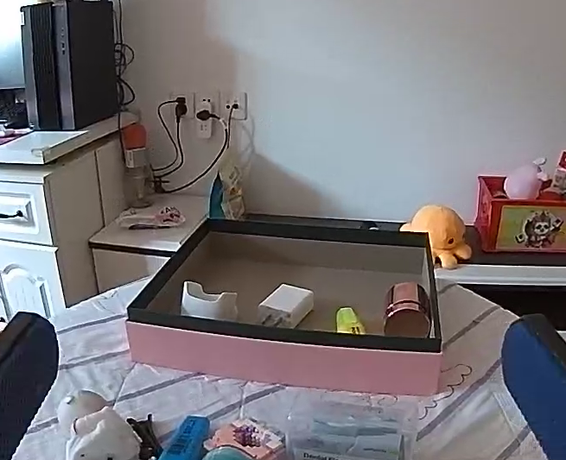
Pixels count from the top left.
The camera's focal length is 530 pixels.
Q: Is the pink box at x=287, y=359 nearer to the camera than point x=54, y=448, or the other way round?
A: Point x=54, y=448
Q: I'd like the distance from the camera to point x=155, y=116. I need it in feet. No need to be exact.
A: 6ft
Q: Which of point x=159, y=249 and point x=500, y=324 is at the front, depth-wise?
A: Point x=500, y=324
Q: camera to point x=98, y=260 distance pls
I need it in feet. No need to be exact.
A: 5ft
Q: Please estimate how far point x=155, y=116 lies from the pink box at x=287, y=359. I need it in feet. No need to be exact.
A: 5ft
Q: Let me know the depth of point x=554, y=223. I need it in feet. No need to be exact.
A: 5ft
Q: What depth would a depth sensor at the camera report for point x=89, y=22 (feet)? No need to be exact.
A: 5ft
